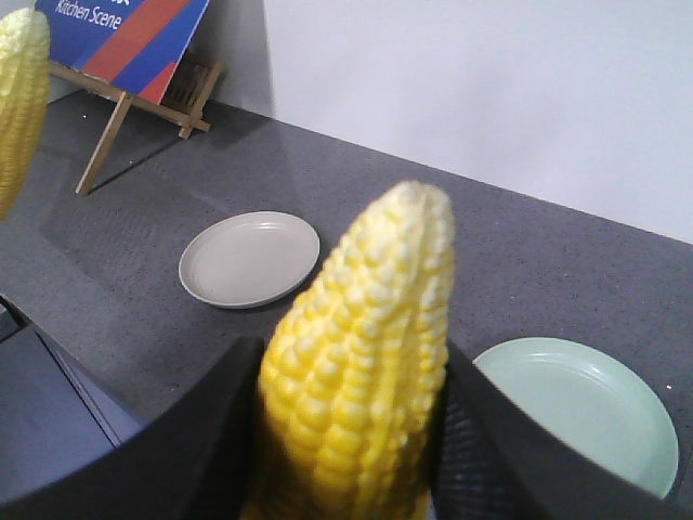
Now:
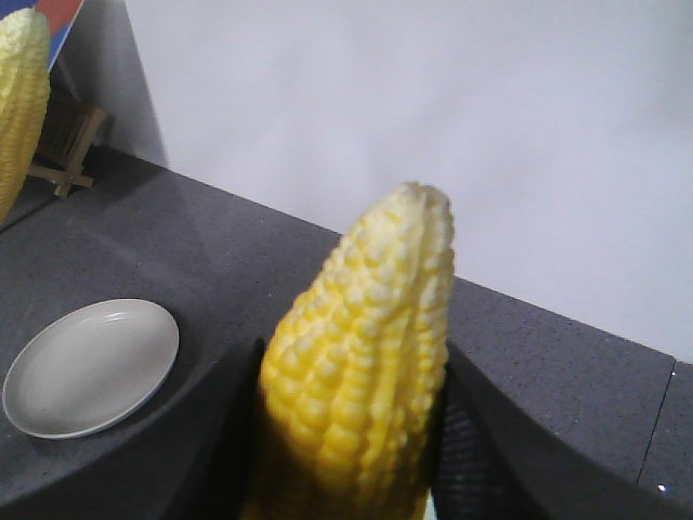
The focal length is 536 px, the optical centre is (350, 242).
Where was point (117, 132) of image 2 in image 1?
[228, 87]
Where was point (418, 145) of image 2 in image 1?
[530, 80]
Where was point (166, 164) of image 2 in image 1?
[272, 114]
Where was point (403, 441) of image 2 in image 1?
moved
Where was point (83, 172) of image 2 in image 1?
[203, 118]
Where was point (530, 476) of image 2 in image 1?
on the gripper
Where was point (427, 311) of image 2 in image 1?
moved
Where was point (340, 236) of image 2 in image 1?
[440, 172]
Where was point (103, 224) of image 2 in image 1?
[226, 161]
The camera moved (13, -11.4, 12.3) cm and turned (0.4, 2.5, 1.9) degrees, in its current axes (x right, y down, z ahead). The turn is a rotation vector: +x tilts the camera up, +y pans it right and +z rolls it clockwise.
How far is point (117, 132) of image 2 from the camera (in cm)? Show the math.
Same point in image 1: (228, 87)
Lens distortion: small
Corrected for the turn = (228, 87) rotated by (-0.4, -2.5, -1.9) degrees = (198, 94)
Parallax in x = 198 - 117 = 81 px
Pixels from centre = 198 - 350 = -152 px
Depth = (focal length * move right - pixels from centre * move ahead) / parallax = (536 * 13 - (-152) * 12.3) / 81 = (6968 - (-1869.6)) / 81 = 8837.6 / 81 = 109.1 cm
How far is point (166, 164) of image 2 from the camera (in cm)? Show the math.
Same point in image 1: (272, 114)
Lens distortion: small
Corrected for the turn = (272, 114) rotated by (-0.4, -2.5, -1.9) degrees = (244, 120)
Parallax in x = 244 - 166 = 78 px
Pixels from centre = 244 - 350 = -106 px
Depth = (focal length * move right - pixels from centre * move ahead) / parallax = (536 * 13 - (-106) * 12.3) / 78 = (6968 - (-1303.8)) / 78 = 8271.8 / 78 = 106.0 cm
